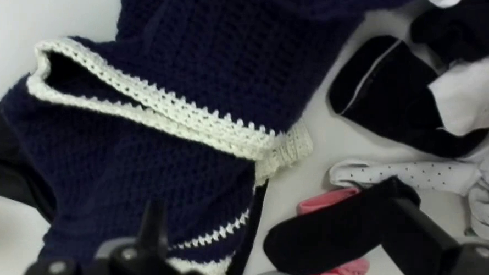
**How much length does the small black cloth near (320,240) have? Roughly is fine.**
~175 mm.

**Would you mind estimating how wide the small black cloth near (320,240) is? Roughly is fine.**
~66 mm.

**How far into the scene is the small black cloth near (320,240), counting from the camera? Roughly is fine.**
~448 mm.

